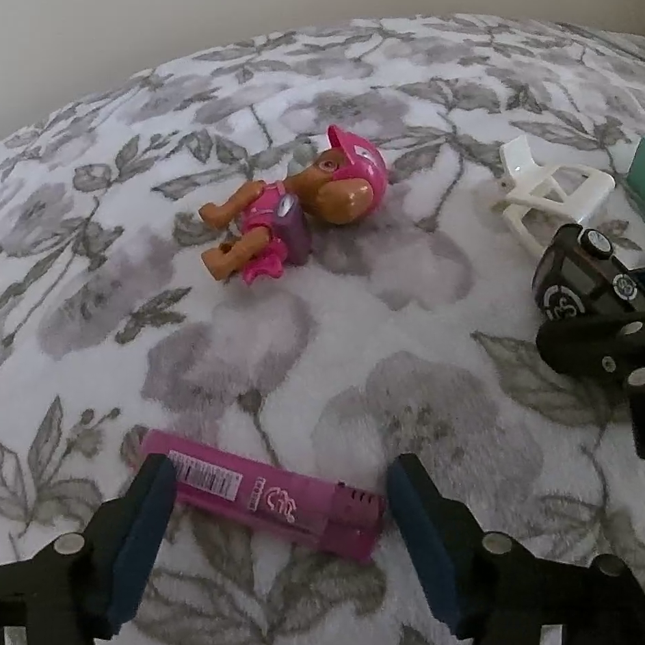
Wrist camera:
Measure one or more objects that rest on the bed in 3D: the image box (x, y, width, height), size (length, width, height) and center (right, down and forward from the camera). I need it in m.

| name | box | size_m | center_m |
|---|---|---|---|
| pink toy figure | [199, 125, 189, 160] | [0.079, 0.036, 0.033] | [-0.010, -0.043, 0.161] |

